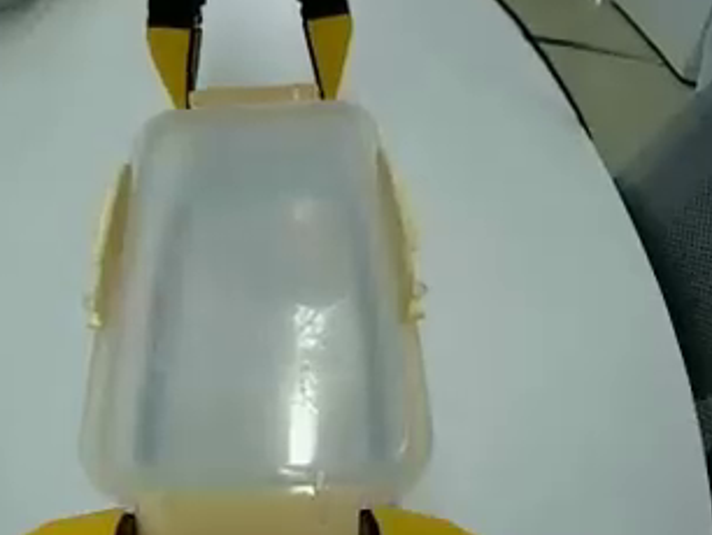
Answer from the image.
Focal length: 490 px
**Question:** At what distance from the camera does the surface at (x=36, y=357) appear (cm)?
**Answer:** 21.5

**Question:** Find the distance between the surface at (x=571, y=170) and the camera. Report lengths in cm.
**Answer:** 31.2

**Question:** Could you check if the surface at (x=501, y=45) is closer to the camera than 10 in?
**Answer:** no

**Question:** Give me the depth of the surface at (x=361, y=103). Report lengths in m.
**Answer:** 0.334

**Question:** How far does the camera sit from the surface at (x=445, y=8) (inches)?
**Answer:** 16.9

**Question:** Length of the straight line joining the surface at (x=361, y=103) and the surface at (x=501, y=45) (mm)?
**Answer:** 165

